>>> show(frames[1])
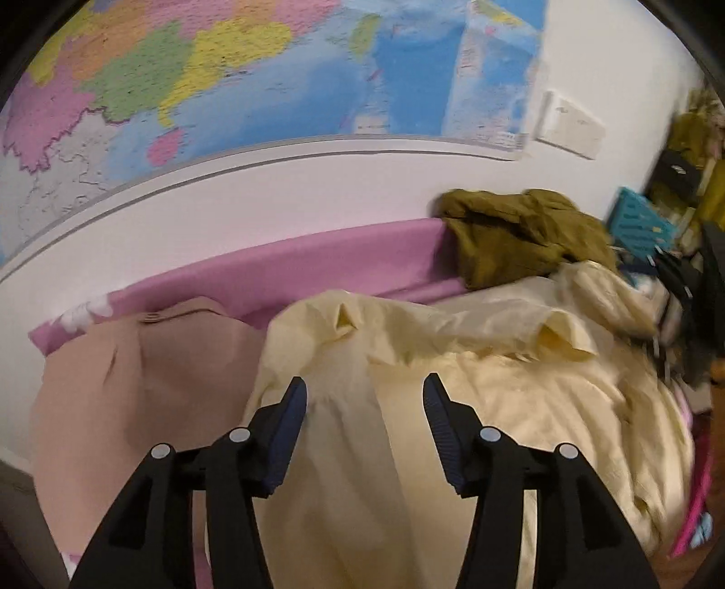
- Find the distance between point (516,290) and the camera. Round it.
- The camera is separated from point (516,290) by 12 inches.
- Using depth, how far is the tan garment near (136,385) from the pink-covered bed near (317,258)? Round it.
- Measured point to point, the tan garment near (136,385) and the pink-covered bed near (317,258) are 9 inches apart.
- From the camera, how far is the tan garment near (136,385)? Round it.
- The z-distance from the camera to the tan garment near (136,385) is 7 inches.
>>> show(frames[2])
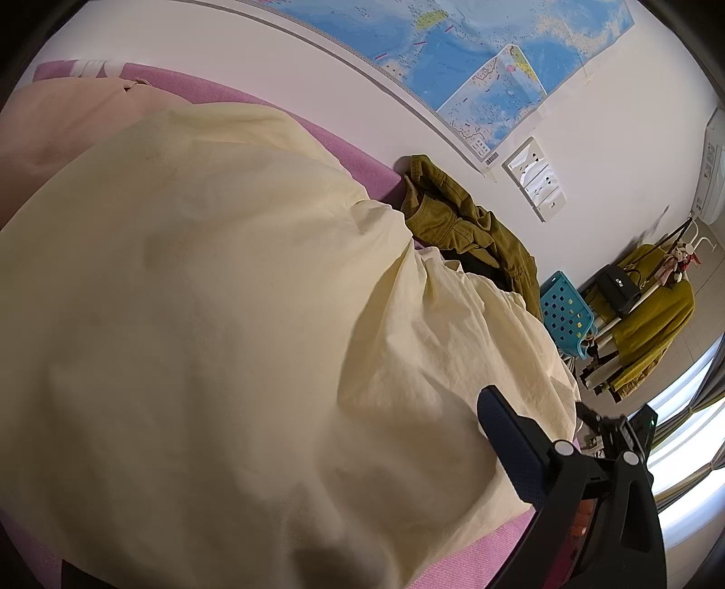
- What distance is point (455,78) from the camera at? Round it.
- Point (455,78) sits 11 inches from the camera.
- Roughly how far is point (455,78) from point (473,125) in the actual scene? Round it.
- A straight line from point (455,78) to point (473,125) would be 3 inches long.
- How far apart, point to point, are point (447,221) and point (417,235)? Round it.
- The distance from point (447,221) to point (417,235) is 2 inches.
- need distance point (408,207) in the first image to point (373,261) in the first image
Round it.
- A straight line from point (408,207) in the first image to point (373,261) in the first image would be 3 inches long.
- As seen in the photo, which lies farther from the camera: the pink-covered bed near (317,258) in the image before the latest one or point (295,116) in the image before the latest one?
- Of the pink-covered bed near (317,258) in the image before the latest one and point (295,116) in the image before the latest one, the one with the larger depth is the pink-covered bed near (317,258) in the image before the latest one.
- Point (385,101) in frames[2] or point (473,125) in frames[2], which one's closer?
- In the comparison between point (473,125) in frames[2] and point (385,101) in frames[2], the closer to the camera is point (385,101) in frames[2].
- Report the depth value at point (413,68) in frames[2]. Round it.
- From the lens, point (413,68) in frames[2] is about 10 inches away.
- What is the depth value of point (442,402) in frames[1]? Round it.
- As far as I can tell, point (442,402) in frames[1] is 4 inches from the camera.
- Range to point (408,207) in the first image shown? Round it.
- Point (408,207) in the first image shown has a depth from the camera of 12 inches.
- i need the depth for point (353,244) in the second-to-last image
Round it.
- The distance between the lens and point (353,244) in the second-to-last image is 12 inches.
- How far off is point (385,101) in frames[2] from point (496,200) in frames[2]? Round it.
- The direct distance between point (496,200) in frames[2] and point (385,101) in frames[2] works out to 12 inches.
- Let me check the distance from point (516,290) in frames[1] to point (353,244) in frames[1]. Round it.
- Point (516,290) in frames[1] and point (353,244) in frames[1] sit about 8 inches from each other.
